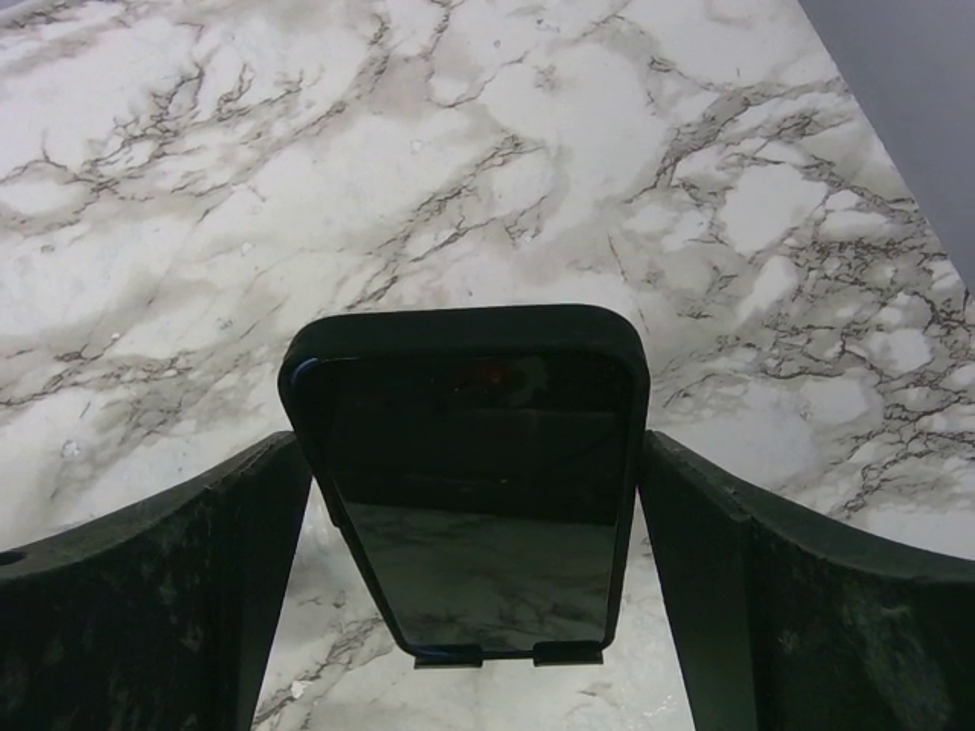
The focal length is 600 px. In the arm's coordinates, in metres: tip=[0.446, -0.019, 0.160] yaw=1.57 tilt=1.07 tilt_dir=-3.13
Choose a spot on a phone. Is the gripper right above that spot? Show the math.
Phone: at (468, 437)
Spot straight below the gripper: (468, 448)
Error right in the image: about 0.002 m
Error up in the image: about 0.000 m
Image right, in the arm's axes = (cos(yaw), sin(yaw)) = (cos(1.57), sin(1.57)) = (0.001, 1.000)
Image up, in the arm's axes = (-sin(yaw), cos(yaw)) = (-1.000, 0.001)
Move = error right * image right + error up * image up = 0.002 * (0.001, 1.000) + 0.000 * (-1.000, 0.001) = (0.000, 0.002) m
Target = tip + move = (0.446, -0.019) + (0.000, 0.002) = (0.446, -0.017) m
Distance to move = sqrt(0.000^2 + 0.002^2) = 0.002 m
Lined up (within 0.02 m)? 0.002 < 0.02, so yes
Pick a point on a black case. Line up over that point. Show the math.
Black case: at (533, 328)
Spot straight below the gripper: (468, 448)
Error right in the image: about 0.016 m
Error up in the image: about 0.019 m
Image right, in the arm's axes = (cos(yaw), sin(yaw)) = (cos(1.57), sin(1.57)) = (0.001, 1.000)
Image up, in the arm's axes = (-sin(yaw), cos(yaw)) = (-1.000, 0.001)
Move = error right * image right + error up * image up = 0.016 * (0.001, 1.000) + 0.019 * (-1.000, 0.001) = (-0.019, 0.016) m
Target = tip + move = (0.446, -0.019) + (-0.019, 0.016) = (0.427, -0.003) m
Distance to move = sqrt((-0.019)^2 + 0.016^2) = 0.025 m
Lined up before moving (within 0.02 m)? 0.025 >= 0.02, so no
